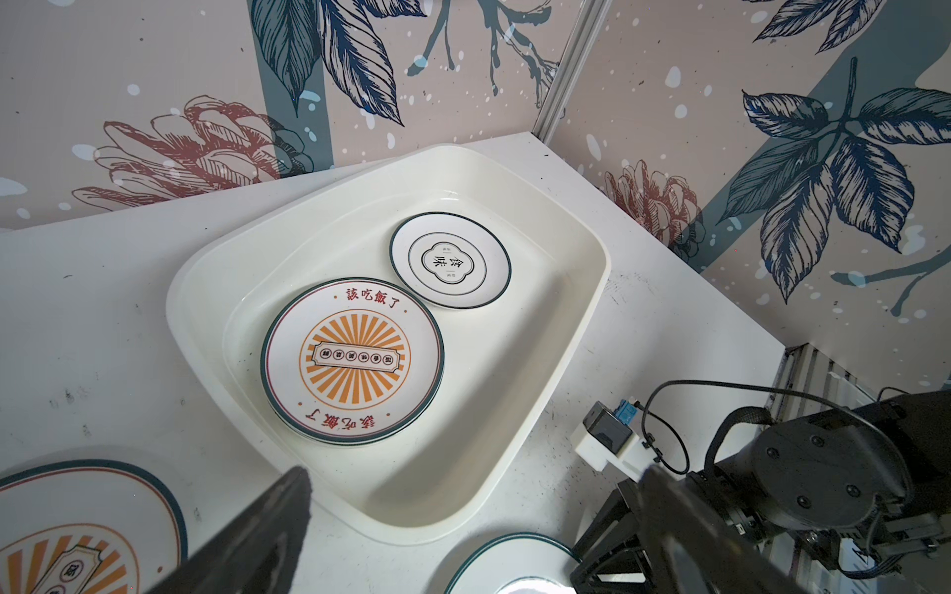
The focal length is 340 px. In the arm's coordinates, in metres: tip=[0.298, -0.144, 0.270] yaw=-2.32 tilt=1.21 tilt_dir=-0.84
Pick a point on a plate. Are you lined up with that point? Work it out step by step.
Plate: pixel (351, 353)
Spot straight below the gripper: (391, 570)
Gap right in the image ≈ -0.071 m
Gap up in the image ≈ 0.169 m
Image right, in the arm's axes = (cos(yaw), sin(yaw)) = (cos(-2.32), sin(-2.32)) = (-0.681, -0.732)
Image up, in the arm's axes = (-sin(yaw), cos(yaw)) = (0.732, -0.681)
Move = gap right * image right + gap up * image up = -0.071 * (-0.681, -0.732) + 0.169 * (0.732, -0.681) = (0.172, -0.063) m
Target = tip + move = (0.298, -0.144) + (0.172, -0.063) = (0.470, -0.207) m
Distance to move = sqrt(0.172^2 + (-0.063)^2) = 0.183 m
Lined up (within 0.02 m)? 0.183 >= 0.02, so no
